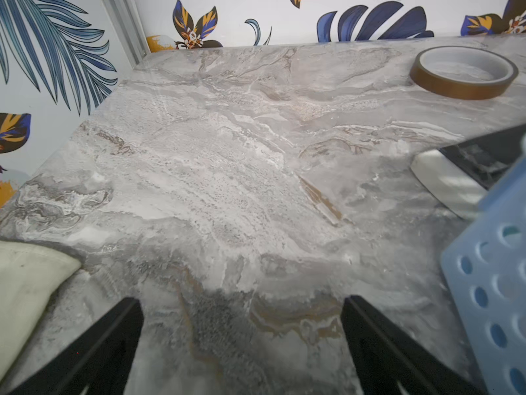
Operator: what correction lines the end effector up with the roll? horizontal and vertical
I need it in cm. Reply in plain English.
Robot: 28.0cm right and 9.9cm up, then it's aligned.
Operator: Relative to the gripper, how far over to the left or right is the light-blue basket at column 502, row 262 in cm? Reply in plain English.
Robot: I'd say 11.0cm right.
Operator: wrist cam: the light-blue basket above or below the jaws' center line, how far
I need it in cm. Reply in plain English.
Robot: Shift 1.9cm up to line up.
Operator: With 10cm more along my pointing direction, would I still be short of the roll? Yes or no?
Robot: yes
